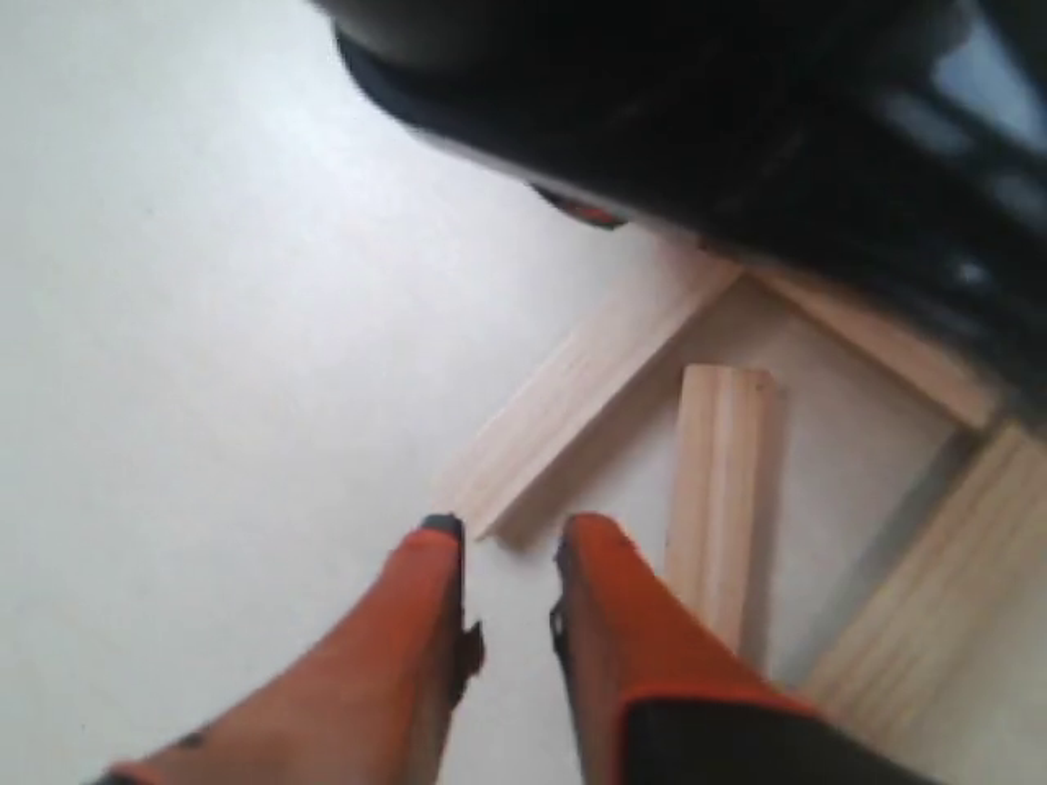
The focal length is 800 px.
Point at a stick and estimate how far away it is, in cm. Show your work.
Position in the image: (725, 404)
Endpoints: (675, 502), (756, 512)
Apparent size = sqrt((756 - 675)**2 + (512 - 502)**2) = 82 px
Physical size ~ 1.7 cm
Depth = focal length * physical size / apparent size = 800 * 1.7 / 82 = 16.6 cm
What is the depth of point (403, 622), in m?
0.085
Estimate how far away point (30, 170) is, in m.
0.251
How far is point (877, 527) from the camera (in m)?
0.168
